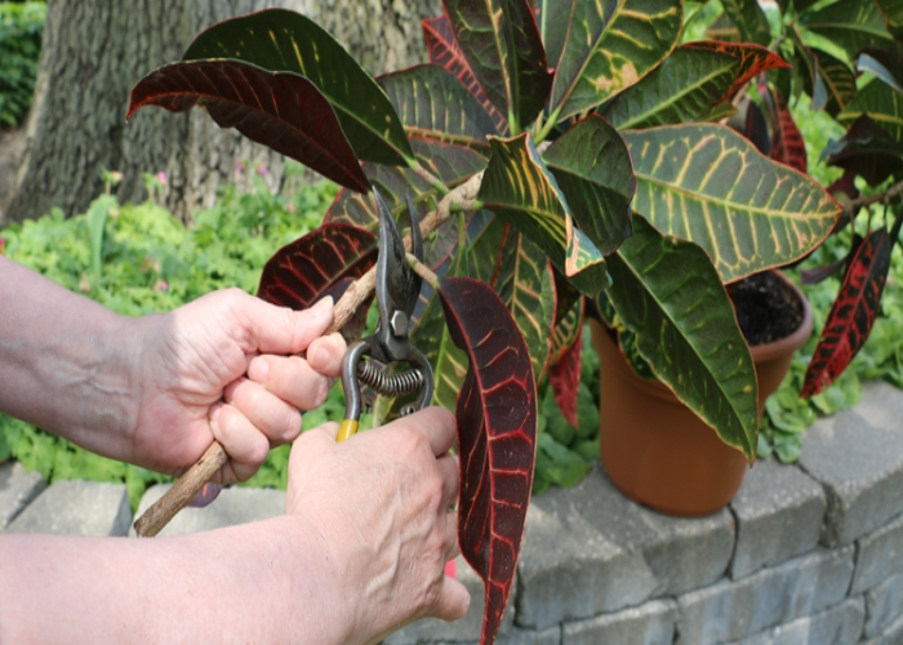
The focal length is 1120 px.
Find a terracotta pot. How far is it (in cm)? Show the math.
Pixel: (674, 431)
Opposite edges: (609, 472), (810, 333)
Apparent size = sqrt((810 - 609)^2 + (472 - 333)^2) = 244 px
True size ≈ 21.7 cm
Depth = focal length * true size / apparent size = 1120 * 21.7 / 244 = 99.6 cm
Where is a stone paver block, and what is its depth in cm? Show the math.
Pixel: (612, 552)
Opposite edges: (519, 565), (733, 539)
Apparent size = sqrt((733 - 519)^2 + (565 - 539)^2) = 216 px
True size ≈ 19.5 cm
Depth = focal length * true size / apparent size = 1120 * 19.5 / 216 = 101.1 cm
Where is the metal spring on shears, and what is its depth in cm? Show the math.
Pixel: (390, 379)
Opposite edges: (357, 373), (421, 386)
Apparent size = sqrt((421 - 357)^2 + (386 - 373)^2) = 65 px
True size ≈ 3.4 cm
Depth = focal length * true size / apparent size = 1120 * 3.4 / 65 = 58.6 cm
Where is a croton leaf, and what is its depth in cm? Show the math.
Pixel: (259, 110)
Opposite edges: (154, 71), (365, 177)
Apparent size = sqrt((365 - 154)^2 + (177 - 71)^2) = 236 px
True size ≈ 12.2 cm
Depth = focal length * true size / apparent size = 1120 * 12.2 / 236 = 57.9 cm
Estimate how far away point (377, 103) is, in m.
0.60
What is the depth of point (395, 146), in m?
0.62
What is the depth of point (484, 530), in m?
0.55
